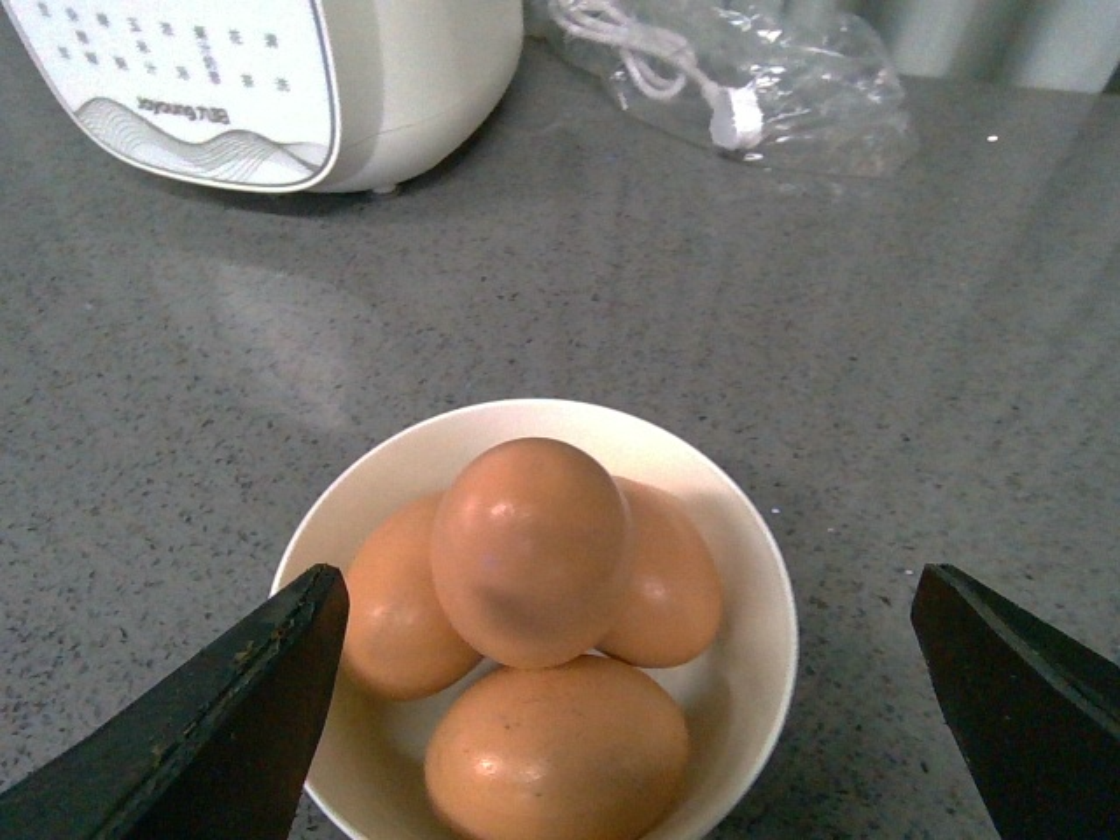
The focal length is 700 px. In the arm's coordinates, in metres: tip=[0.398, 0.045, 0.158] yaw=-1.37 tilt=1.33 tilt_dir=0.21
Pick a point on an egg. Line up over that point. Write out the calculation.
Egg: pixel (569, 751)
Where the gripper would land: (603, 737)
Error right in the image ≈ -0.007 m
Error up in the image ≈ -0.003 m
Image right, in the arm's axes = (cos(yaw), sin(yaw)) = (cos(-1.37), sin(-1.37)) = (0.199, -0.980)
Image up, in the arm's axes = (-sin(yaw), cos(yaw)) = (0.980, 0.199)
Move = error right × image right + error up × image up = -0.007 × (0.199, -0.980) + (-0.003) × (0.980, 0.199) = (-0.004, 0.006) m
Target = tip + move = (0.398, 0.045) + (-0.004, 0.006) = (0.394, 0.051) m
Length of the move = √((-0.004)² + 0.006²) = 0.007 m
Lined up before the move (within 0.02 m)? 0.007 < 0.02, so yes
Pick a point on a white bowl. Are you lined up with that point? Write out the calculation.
White bowl: pixel (347, 779)
Where the gripper would land: (603, 737)
Error right in the image ≈ -0.050 m
Error up in the image ≈ -0.007 m
Image right, in the arm's axes = (cos(yaw), sin(yaw)) = (cos(-1.37), sin(-1.37)) = (0.199, -0.980)
Image up, in the arm's axes = (-sin(yaw), cos(yaw)) = (0.980, 0.199)
Move = error right × image right + error up × image up = -0.050 × (0.199, -0.980) + (-0.007) × (0.980, 0.199) = (-0.017, 0.048) m
Target = tip + move = (0.398, 0.045) + (-0.017, 0.048) = (0.381, 0.093) m
Length of the move = √((-0.017)² + 0.048²) = 0.051 m
Lined up (within 0.02 m)? 0.051 ≥ 0.02, so no
